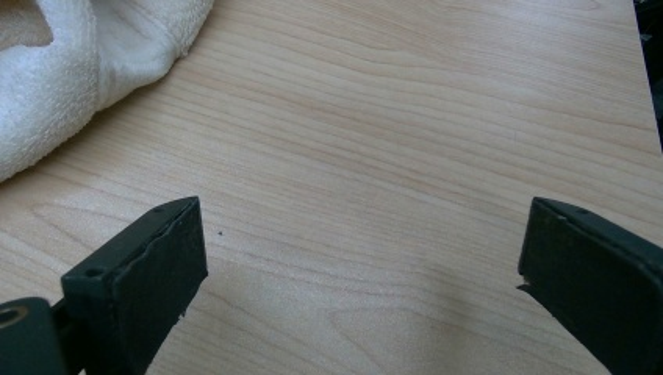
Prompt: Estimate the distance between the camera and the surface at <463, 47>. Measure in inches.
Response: 6.7 in

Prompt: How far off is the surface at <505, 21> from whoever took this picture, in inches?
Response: 7.3 in

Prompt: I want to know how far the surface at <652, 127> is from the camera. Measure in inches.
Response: 6.1 in

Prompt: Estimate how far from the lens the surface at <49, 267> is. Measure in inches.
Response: 4.1 in

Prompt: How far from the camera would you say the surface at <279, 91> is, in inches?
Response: 5.8 in

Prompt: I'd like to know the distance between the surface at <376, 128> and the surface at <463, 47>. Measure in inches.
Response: 2.9 in

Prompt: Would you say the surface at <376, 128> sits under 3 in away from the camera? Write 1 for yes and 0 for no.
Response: 0

